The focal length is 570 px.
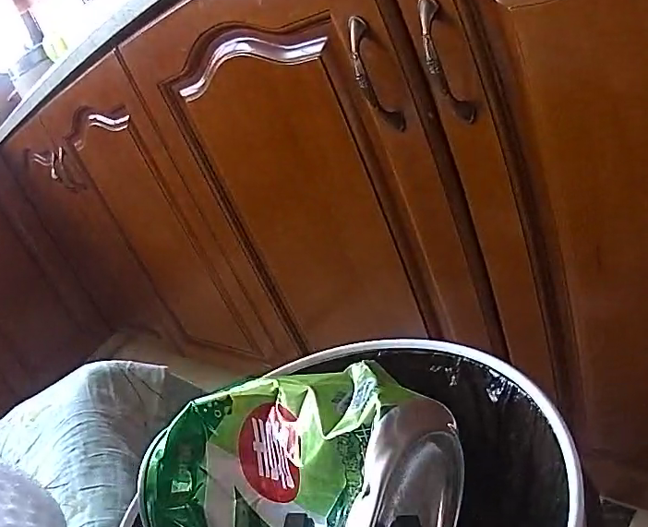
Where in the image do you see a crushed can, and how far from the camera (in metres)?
[278, 478], 0.131 metres

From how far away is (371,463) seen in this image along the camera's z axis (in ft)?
0.37

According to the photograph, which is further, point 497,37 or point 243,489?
point 497,37

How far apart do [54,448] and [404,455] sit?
34.2cm

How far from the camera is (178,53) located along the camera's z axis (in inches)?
25.48

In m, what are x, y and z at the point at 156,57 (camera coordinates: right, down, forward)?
(-0.212, -0.273, 0.680)

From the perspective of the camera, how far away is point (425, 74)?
17.97 inches

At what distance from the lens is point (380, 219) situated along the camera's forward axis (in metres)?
0.59

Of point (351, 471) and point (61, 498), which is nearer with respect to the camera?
point (351, 471)

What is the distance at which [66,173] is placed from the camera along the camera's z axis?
1.13 m

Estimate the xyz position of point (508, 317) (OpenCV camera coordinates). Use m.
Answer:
(0.185, 0.051, 0.551)

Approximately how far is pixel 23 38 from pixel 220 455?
2.40m

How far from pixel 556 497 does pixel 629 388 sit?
0.37m

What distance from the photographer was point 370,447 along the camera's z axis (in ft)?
0.38

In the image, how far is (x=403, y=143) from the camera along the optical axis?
1.666 ft

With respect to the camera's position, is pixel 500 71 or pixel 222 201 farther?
pixel 222 201

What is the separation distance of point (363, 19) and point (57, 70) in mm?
652

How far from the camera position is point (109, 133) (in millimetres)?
895
